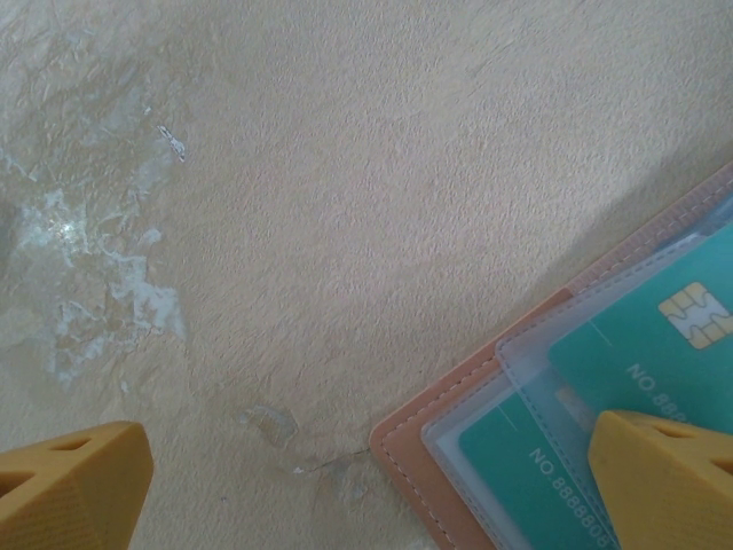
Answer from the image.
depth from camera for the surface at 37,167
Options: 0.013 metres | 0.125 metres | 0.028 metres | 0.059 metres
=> 0.125 metres
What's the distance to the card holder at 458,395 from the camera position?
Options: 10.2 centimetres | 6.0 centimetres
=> 10.2 centimetres
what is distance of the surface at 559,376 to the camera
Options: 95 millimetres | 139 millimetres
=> 95 millimetres
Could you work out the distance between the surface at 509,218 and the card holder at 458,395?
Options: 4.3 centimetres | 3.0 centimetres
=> 4.3 centimetres
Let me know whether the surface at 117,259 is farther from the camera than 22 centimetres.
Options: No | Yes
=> No
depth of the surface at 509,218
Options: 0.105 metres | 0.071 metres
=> 0.105 metres
